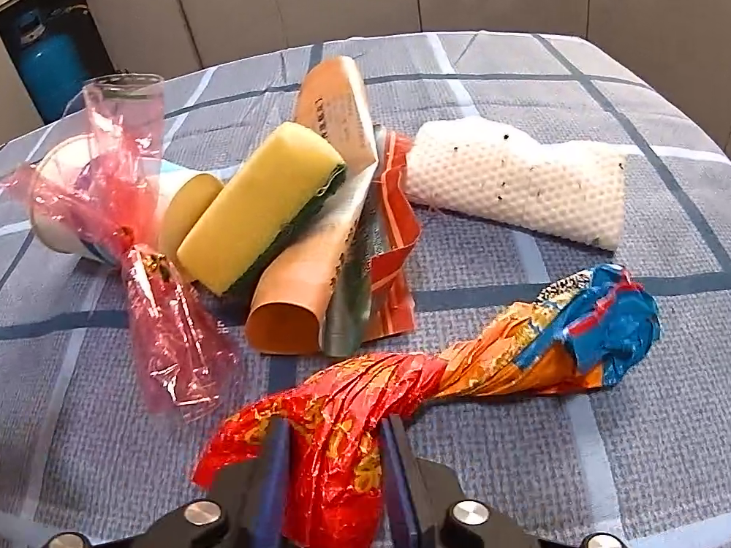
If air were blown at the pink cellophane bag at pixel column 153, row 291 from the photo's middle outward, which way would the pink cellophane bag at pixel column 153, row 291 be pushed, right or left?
left

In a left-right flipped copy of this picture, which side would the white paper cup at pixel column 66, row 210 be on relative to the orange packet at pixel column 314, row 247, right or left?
right

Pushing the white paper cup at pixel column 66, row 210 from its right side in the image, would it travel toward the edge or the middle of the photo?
the edge

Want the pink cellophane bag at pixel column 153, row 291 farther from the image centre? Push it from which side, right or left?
right

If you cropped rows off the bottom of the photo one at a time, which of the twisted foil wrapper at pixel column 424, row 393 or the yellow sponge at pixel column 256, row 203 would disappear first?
the twisted foil wrapper

